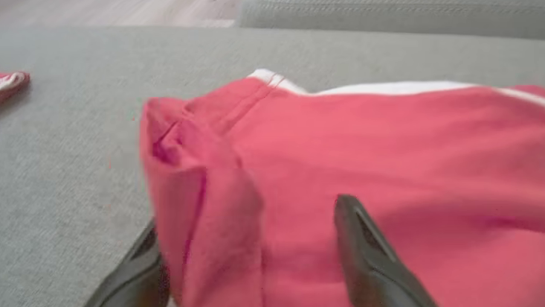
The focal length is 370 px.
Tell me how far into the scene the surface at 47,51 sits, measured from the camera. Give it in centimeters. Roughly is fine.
36 centimeters.
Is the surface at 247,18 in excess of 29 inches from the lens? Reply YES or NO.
NO.
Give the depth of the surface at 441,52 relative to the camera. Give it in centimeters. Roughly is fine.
27 centimeters, roughly.
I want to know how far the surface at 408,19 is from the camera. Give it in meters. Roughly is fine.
0.43 meters or so.
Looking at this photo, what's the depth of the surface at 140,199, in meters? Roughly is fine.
It's roughly 0.19 meters from the lens.
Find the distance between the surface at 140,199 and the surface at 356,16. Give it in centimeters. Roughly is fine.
My estimate is 36 centimeters.
